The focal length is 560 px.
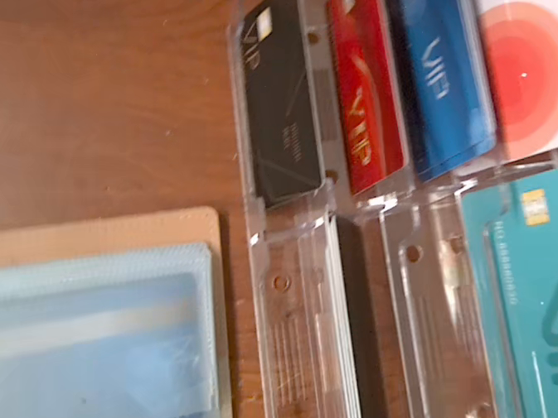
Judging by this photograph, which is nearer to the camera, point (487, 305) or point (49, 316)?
point (487, 305)

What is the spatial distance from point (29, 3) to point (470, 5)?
19.9 centimetres

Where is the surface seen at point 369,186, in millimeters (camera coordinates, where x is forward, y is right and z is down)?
(226, 37, -9)

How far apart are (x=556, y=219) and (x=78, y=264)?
18.6cm

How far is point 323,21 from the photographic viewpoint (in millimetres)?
260

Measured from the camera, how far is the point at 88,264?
0.839 ft

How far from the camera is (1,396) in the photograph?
245 millimetres

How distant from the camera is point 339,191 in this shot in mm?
245

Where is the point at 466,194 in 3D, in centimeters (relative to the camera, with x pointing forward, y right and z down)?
(20.0, 6.9, -0.4)

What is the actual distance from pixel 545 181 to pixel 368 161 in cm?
7.3

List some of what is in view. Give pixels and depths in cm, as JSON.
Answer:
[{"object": "red circle", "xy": [527, 28], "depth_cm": 17.9}]

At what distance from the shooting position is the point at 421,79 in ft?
0.697

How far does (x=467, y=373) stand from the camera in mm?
204

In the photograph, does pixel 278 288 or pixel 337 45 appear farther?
pixel 278 288

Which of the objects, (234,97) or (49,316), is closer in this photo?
(49,316)

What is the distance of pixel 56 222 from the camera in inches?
10.54

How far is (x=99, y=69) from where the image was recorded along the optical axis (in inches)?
10.93

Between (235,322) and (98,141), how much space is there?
0.094 m
